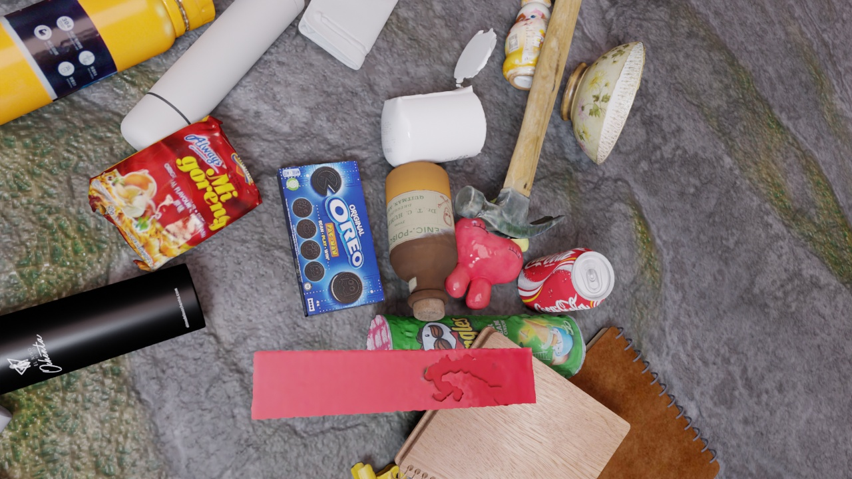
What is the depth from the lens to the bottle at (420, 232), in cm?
60.9
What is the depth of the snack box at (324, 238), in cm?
61.9
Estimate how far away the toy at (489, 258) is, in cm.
66.8
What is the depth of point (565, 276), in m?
0.631
